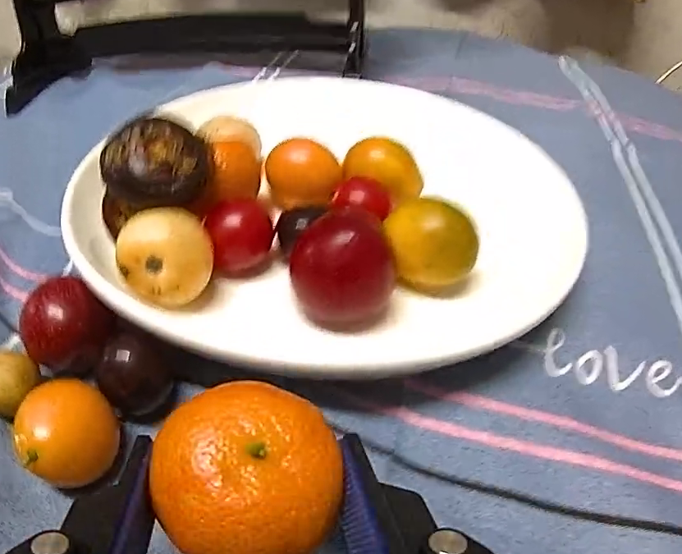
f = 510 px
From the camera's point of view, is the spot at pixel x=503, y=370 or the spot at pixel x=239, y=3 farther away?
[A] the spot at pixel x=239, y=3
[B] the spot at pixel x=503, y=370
A
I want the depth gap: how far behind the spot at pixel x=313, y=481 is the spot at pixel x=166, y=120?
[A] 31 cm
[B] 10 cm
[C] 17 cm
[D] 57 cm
B
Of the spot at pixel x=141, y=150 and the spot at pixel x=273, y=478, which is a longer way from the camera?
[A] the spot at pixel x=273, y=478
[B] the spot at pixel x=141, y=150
B
